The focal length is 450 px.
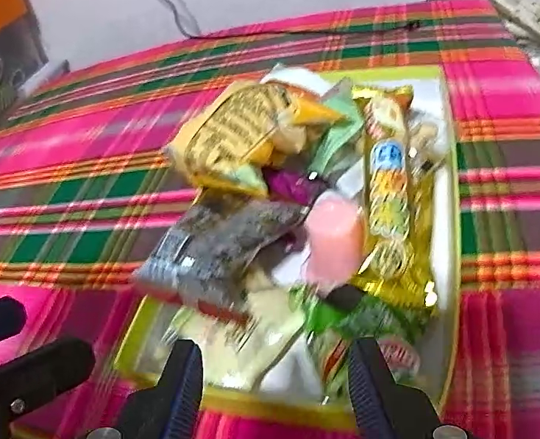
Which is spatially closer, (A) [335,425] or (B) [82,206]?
(A) [335,425]

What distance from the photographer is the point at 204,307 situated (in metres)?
0.213

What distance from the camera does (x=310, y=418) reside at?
0.177 metres

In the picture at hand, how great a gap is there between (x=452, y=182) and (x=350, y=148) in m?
0.062

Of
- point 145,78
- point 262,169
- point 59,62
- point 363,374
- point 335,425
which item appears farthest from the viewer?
point 59,62

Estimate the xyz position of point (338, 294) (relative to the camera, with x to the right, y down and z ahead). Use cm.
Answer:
(2.8, 3.1, 18.3)

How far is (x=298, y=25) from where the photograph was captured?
1.906 ft

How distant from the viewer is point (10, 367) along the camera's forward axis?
0.410 ft

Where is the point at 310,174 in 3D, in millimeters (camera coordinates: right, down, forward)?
(24, -27, 272)

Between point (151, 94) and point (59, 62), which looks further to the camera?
point (59, 62)

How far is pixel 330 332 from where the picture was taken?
17.3cm

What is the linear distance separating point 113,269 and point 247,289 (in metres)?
0.127

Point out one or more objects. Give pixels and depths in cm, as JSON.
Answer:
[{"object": "yellow chip bag", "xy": [237, 135], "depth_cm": 24.1}, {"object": "gold biscuit pack", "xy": [391, 205], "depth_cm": 20.7}, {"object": "green packet", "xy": [369, 322], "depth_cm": 16.9}, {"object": "silver-black packet", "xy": [215, 241], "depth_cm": 21.5}, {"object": "yellow-green tray", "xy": [454, 212], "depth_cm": 21.7}, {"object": "pink jelly cup", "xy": [332, 241], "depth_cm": 21.5}]

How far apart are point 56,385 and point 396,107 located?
0.699 feet

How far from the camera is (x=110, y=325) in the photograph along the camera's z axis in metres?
0.266

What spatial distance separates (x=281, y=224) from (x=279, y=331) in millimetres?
57

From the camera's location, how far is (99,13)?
2.733ft

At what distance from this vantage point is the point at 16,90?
813mm
